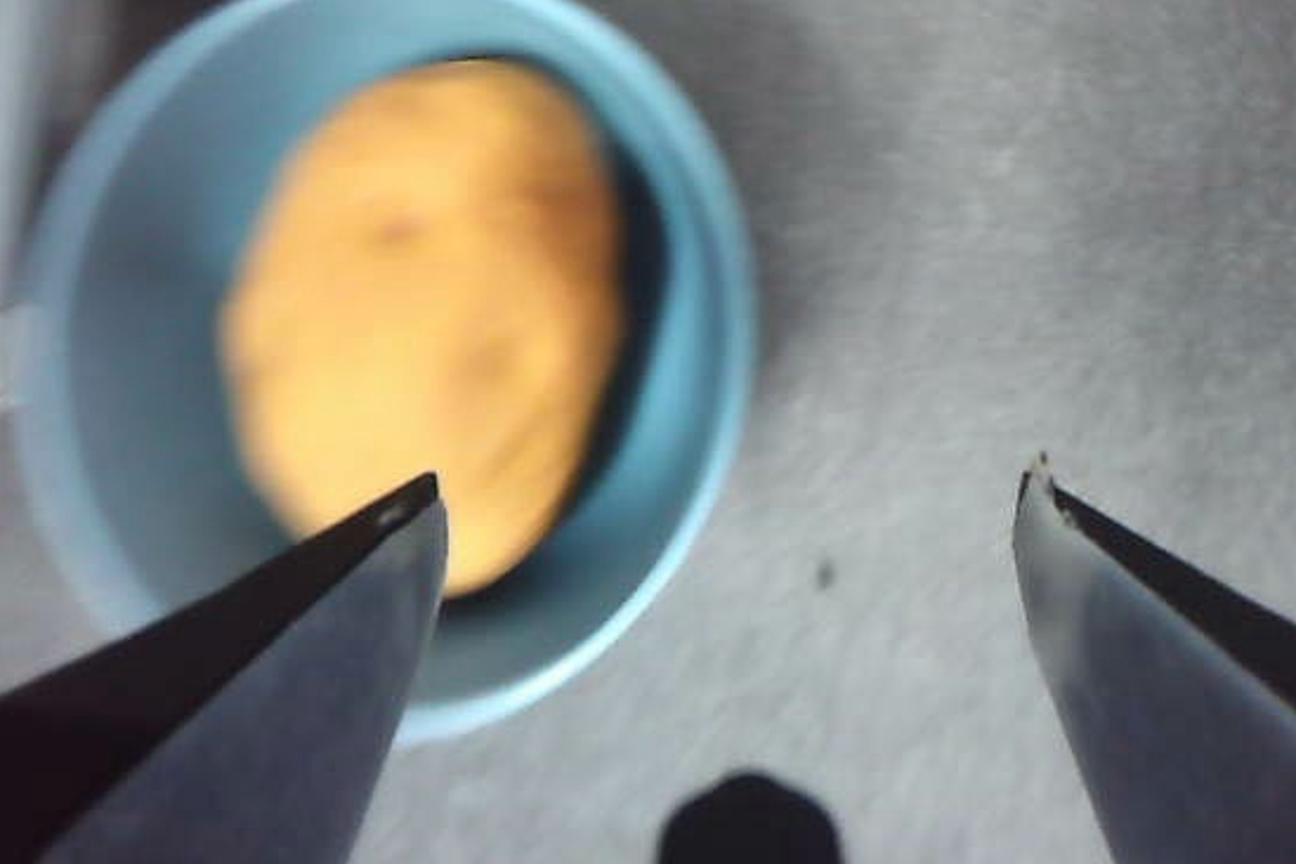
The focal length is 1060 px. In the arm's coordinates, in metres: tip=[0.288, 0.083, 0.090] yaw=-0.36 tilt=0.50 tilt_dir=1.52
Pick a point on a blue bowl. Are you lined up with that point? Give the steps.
Blue bowl: pixel (149, 511)
Where the gripper would land: (795, 468)
Offset right in the picture ≈ -0.109 m
Offset up in the picture ≈ -0.008 m
Picture right, in the arm's axes = (cos(yaw), sin(yaw)) = (cos(-0.36), sin(-0.36)) = (0.936, -0.352)
Picture up, in the arm's axes = (-sin(yaw), cos(yaw)) = (0.352, 0.936)
Move = offset right * picture right + offset up * picture up = -0.109 * (0.936, -0.352) + (-0.008) * (0.352, 0.936) = (-0.105, 0.031) m
New position = tip + move = (0.288, 0.083) + (-0.105, 0.031) = (0.183, 0.114) m
Length of the move = sqrt((-0.105)^2 + 0.031^2) = 0.109 m
Lined up (within 0.02 m)? 0.109 >= 0.02, so no
